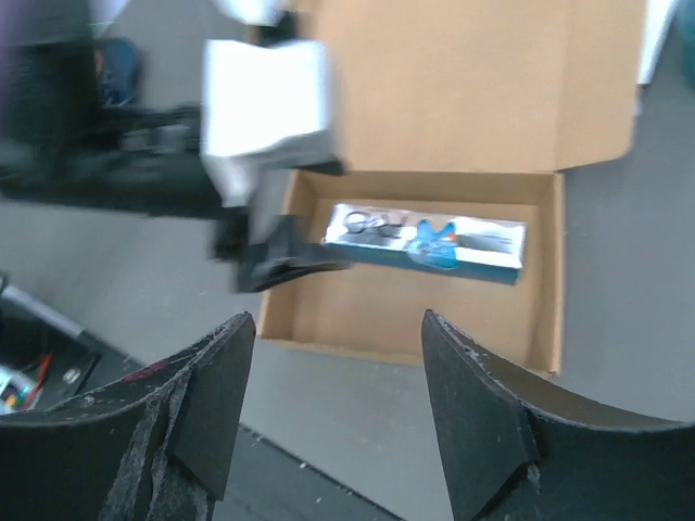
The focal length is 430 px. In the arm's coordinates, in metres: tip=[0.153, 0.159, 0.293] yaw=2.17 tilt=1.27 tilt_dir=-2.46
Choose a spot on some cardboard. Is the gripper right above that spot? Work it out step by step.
Cardboard: at (471, 98)
Going straight down, the gripper lands at: (414, 395)
Error right in the image ~ 0.076 m
Error up in the image ~ 0.251 m
Image right, in the arm's axes = (cos(yaw), sin(yaw)) = (cos(2.17), sin(2.17)) = (-0.564, 0.826)
Image up, in the arm's axes = (-sin(yaw), cos(yaw)) = (-0.826, -0.564)
Move = error right * image right + error up * image up = 0.076 * (-0.564, 0.826) + 0.251 * (-0.826, -0.564) = (-0.250, -0.079) m
Goal = tip + move = (0.153, 0.159) + (-0.250, -0.079) = (-0.097, 0.080) m
Length of the move = sqrt((-0.250)**2 + (-0.079)**2) = 0.262 m
Lined up (within 0.02 m)? 0.262 >= 0.02, so no
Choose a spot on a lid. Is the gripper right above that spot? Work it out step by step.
Lid: at (454, 86)
Going straight down, the gripper lands at: (414, 395)
Error right in the image ~ 0.061 m
Error up in the image ~ 0.263 m
Image right, in the arm's axes = (cos(yaw), sin(yaw)) = (cos(2.17), sin(2.17)) = (-0.564, 0.826)
Image up, in the arm's axes = (-sin(yaw), cos(yaw)) = (-0.826, -0.564)
Move = error right * image right + error up * image up = 0.061 * (-0.564, 0.826) + 0.263 * (-0.826, -0.564) = (-0.252, -0.098) m
Goal = tip + move = (0.153, 0.159) + (-0.252, -0.098) = (-0.099, 0.061) m
Length of the move = sqrt((-0.252)**2 + (-0.098)**2) = 0.270 m
Lined up (within 0.02 m)? 0.270 >= 0.02, so no
